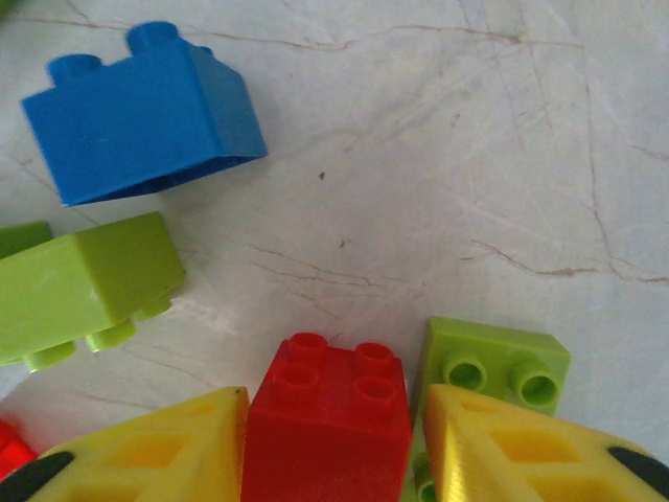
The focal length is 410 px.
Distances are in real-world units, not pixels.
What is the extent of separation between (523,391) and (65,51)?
13.4 centimetres

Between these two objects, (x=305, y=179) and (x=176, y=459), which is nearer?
(x=176, y=459)

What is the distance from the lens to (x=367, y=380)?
0.085 metres

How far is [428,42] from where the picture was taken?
0.089 m

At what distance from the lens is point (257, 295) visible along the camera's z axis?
0.106 m

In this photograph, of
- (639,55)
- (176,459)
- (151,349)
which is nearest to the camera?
(176,459)

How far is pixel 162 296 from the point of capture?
10.0cm

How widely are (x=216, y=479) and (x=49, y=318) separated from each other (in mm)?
44

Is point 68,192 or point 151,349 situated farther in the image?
point 151,349

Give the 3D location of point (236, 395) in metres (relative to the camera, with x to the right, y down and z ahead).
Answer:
(-0.019, 0.030, 0.086)

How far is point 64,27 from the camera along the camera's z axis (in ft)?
0.315

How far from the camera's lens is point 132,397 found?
11.7cm

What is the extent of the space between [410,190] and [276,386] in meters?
0.053

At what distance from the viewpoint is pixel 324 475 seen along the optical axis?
0.256ft

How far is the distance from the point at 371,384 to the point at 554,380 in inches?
1.62

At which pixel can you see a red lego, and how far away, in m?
(326, 418), 0.077 m

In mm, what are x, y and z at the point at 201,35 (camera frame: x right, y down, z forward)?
(-29, -50, 93)

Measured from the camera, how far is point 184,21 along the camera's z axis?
0.305ft
